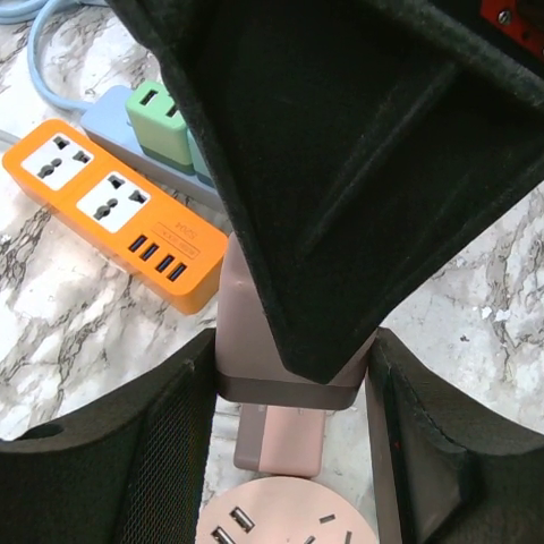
With the camera unmoved, the horizontal direction the orange power strip must move in to be centred is right.
Best lateral move for the gripper to clear the plug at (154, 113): right.
Considering only the image's vertical axis, the way the orange power strip lies from the plug is down.
